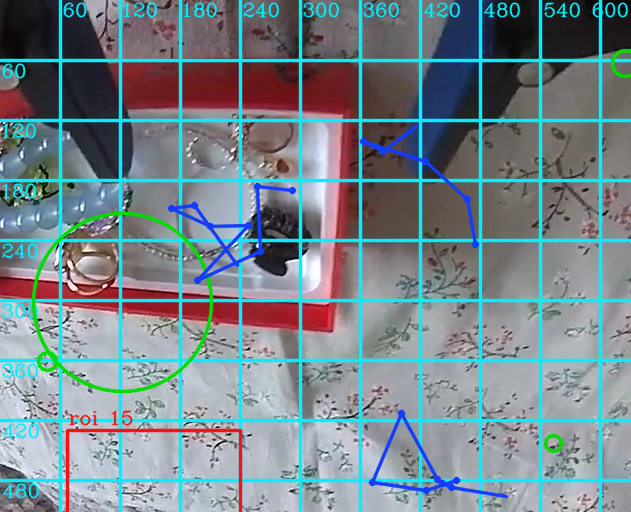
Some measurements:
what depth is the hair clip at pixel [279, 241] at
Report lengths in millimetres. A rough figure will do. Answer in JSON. {"estimate_mm": 183}
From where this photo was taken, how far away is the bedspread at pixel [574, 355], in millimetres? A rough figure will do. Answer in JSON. {"estimate_mm": 280}
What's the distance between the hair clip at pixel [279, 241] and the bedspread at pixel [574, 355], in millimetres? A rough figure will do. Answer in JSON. {"estimate_mm": 213}
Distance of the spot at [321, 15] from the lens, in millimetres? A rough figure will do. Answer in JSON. {"estimate_mm": 175}
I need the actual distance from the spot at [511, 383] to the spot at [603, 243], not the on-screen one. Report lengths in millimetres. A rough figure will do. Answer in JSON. {"estimate_mm": 133}
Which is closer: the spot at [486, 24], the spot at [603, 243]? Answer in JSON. {"estimate": "spot at [486, 24]"}
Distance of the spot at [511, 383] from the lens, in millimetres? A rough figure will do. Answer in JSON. {"estimate_mm": 313}
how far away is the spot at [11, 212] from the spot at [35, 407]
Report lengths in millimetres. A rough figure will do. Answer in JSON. {"estimate_mm": 262}
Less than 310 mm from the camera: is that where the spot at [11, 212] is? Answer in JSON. {"estimate": true}
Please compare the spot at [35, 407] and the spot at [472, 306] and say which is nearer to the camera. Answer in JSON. {"estimate": "spot at [472, 306]"}
